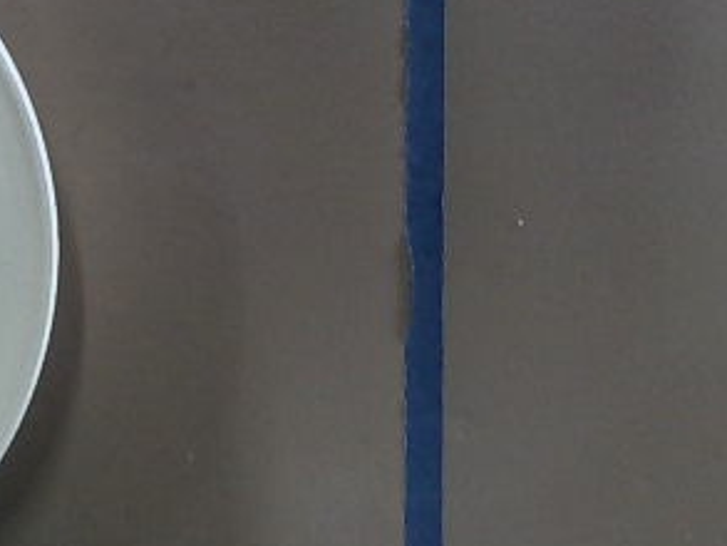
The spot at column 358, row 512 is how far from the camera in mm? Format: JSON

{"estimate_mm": 318}

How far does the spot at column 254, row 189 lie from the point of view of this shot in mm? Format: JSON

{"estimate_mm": 306}

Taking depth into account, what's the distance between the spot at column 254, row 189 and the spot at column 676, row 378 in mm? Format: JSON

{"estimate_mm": 120}

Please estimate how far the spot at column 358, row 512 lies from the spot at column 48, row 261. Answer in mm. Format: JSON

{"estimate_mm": 108}

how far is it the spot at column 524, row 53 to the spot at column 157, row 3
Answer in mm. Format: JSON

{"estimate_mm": 97}

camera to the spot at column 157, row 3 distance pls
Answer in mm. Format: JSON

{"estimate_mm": 299}

